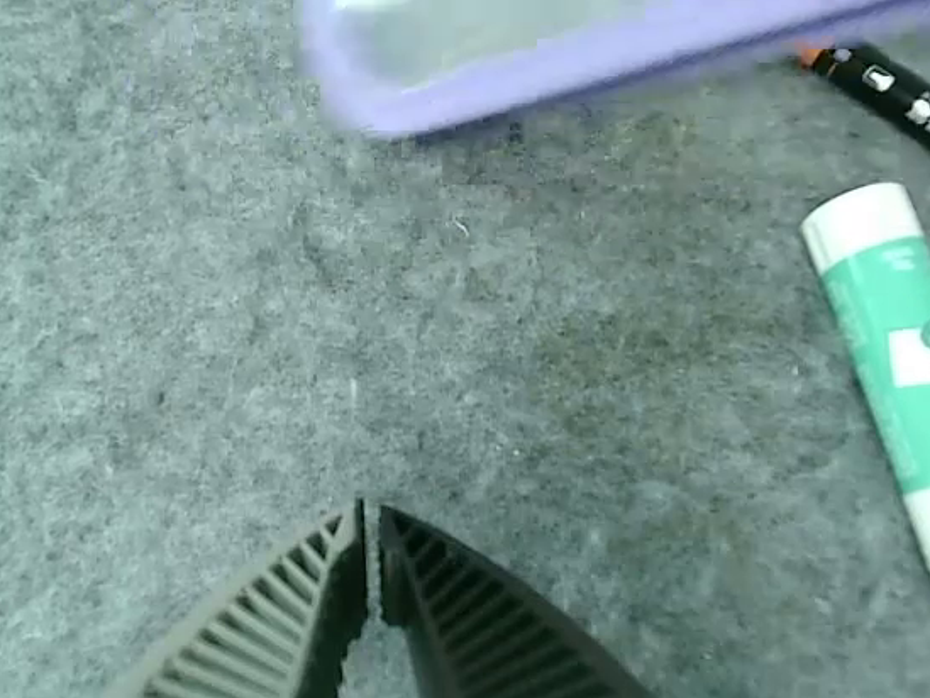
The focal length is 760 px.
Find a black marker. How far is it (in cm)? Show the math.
Pixel: (910, 105)
Opposite edges: (884, 118), (914, 73)
Size in pixels = √((914 - 884)² + (118 - 73)²) = 54 px
Actual size ≈ 1.2 cm
Depth = focal length × actual size / size in pixels = 760 × 1.2 / 54 = 16.9 cm
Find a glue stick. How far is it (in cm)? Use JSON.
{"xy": [896, 349], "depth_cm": 14.5}
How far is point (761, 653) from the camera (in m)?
0.146
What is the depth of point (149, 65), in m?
0.187
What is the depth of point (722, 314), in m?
0.165
